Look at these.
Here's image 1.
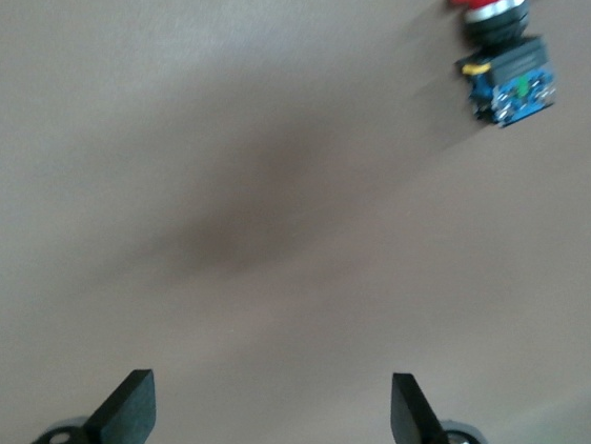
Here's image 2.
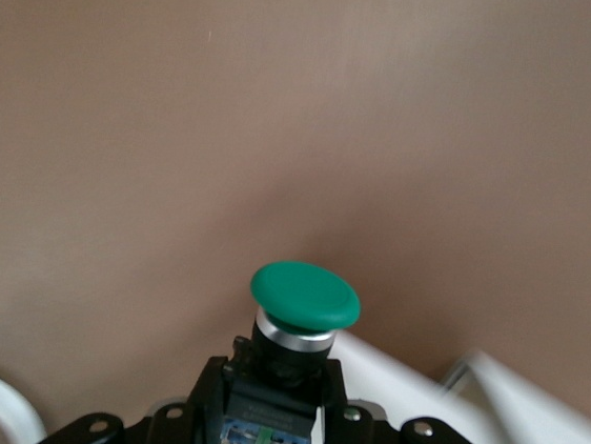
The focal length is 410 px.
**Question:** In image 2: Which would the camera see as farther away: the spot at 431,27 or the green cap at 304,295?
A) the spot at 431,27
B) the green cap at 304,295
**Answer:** A

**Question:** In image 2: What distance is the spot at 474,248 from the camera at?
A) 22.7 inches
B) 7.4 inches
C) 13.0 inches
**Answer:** C

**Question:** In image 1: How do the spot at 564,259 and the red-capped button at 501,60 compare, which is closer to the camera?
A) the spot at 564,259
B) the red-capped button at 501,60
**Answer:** B

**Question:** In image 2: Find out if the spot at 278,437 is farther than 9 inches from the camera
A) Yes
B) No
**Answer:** B

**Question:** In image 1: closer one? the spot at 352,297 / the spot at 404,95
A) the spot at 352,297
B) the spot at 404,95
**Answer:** B

